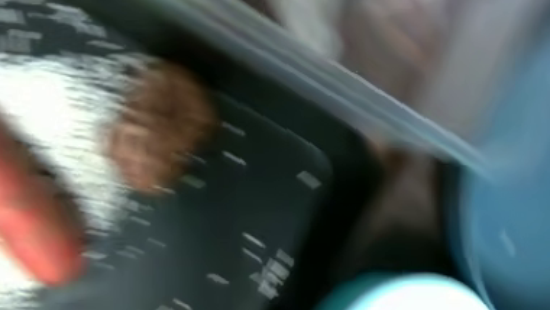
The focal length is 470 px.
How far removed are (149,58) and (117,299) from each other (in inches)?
4.90

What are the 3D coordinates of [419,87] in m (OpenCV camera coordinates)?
(0.086, -0.040, 0.288)

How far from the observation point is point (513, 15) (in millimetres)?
245

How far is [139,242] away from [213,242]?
39 mm

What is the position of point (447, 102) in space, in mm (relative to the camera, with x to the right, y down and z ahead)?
(92, -28, 256)

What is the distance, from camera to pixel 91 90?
0.23 m

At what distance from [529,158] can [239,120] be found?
0.663ft

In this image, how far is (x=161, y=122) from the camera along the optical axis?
225 mm

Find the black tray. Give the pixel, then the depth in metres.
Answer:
(285, 171), 0.264 metres

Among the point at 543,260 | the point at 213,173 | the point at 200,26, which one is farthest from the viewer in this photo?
the point at 543,260

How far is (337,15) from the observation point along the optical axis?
0.892 feet

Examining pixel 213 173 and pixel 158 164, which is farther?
pixel 213 173

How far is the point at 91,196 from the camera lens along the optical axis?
9.15 inches

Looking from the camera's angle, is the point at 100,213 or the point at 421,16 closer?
the point at 100,213

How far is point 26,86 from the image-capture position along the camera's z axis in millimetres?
222

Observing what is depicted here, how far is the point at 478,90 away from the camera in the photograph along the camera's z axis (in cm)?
23.8

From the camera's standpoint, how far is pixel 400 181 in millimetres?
287

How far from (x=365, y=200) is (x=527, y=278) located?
13.6 cm
